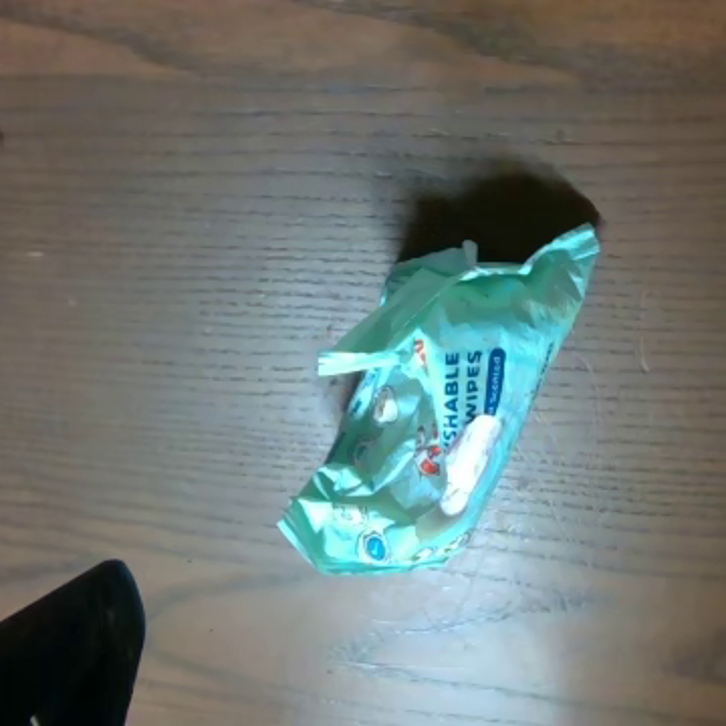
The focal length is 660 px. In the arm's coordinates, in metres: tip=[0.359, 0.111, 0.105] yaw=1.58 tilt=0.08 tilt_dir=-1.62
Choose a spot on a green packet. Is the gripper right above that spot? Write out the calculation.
Green packet: pixel (458, 341)
Going straight down, the gripper lands at: (474, 387)
Offset right in the picture ≈ -0.004 m
Offset up in the picture ≈ 0.011 m
Picture right, in the arm's axes = (cos(yaw), sin(yaw)) = (cos(1.58), sin(1.58)) = (-0.009, 1.000)
Picture up, in the arm's axes = (-sin(yaw), cos(yaw)) = (-1.000, -0.009)
Move = offset right × picture right + offset up × picture up = -0.004 × (-0.009, 1.000) + 0.011 × (-1.000, -0.009) = (-0.011, -0.004) m
Goal = tip + move = (0.359, 0.111) + (-0.011, -0.004) = (0.348, 0.107) m
Distance to move = √((-0.011)² + (-0.004)²) = 0.012 m
Lined up (within 0.02 m)? 0.012 < 0.02, so yes
